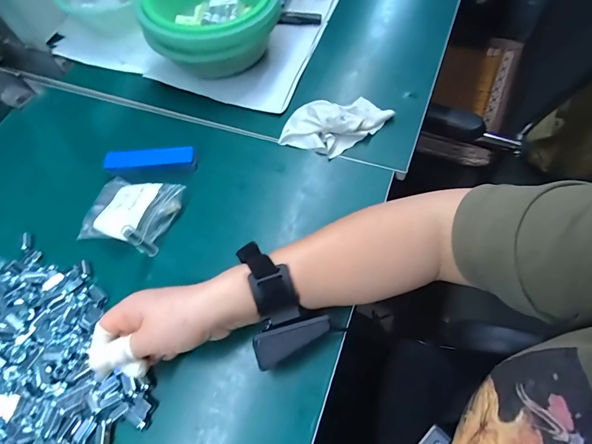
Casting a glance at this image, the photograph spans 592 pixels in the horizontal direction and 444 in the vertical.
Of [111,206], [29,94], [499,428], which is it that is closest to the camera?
[499,428]

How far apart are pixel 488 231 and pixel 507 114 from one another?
0.669m

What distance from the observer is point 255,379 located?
32.3cm

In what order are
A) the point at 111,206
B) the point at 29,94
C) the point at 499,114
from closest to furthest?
the point at 111,206
the point at 29,94
the point at 499,114

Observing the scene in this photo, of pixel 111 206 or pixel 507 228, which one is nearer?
pixel 507 228

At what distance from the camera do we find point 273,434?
0.995ft

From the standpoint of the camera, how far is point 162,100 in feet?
1.599

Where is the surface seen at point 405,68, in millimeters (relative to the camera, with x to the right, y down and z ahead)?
(222, -313, 709)

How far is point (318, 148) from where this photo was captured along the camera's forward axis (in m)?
0.430

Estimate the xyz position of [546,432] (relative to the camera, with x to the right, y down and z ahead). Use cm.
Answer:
(15.8, 13.3, 22.0)

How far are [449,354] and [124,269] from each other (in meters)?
0.418

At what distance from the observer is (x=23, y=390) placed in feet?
1.043

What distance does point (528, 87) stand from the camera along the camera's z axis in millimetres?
816

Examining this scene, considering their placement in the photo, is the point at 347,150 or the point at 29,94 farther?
the point at 29,94

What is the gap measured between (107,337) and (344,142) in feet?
1.074

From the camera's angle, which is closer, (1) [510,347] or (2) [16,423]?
(2) [16,423]

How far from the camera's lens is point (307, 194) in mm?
410

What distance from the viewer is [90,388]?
0.324m

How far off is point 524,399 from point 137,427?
0.308 m

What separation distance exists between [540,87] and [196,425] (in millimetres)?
960

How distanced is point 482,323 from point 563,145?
0.915 meters

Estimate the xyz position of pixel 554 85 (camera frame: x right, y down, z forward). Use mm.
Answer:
(609, -322, 822)

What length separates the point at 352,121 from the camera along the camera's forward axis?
0.426 metres
